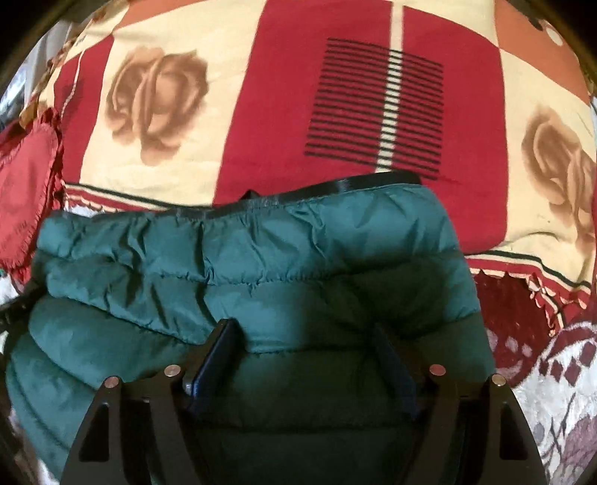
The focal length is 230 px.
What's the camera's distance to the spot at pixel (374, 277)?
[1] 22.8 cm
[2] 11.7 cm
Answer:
[2]
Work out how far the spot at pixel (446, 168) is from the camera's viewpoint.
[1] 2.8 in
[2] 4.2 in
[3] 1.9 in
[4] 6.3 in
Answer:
[4]
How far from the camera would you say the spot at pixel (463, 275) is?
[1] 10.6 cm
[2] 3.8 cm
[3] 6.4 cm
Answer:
[1]
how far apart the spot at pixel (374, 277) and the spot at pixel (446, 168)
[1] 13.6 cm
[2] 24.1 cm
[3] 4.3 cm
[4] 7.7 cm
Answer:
[1]
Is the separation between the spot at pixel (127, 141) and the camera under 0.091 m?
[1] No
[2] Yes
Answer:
[1]
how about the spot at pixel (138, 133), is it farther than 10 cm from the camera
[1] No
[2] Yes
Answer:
[2]
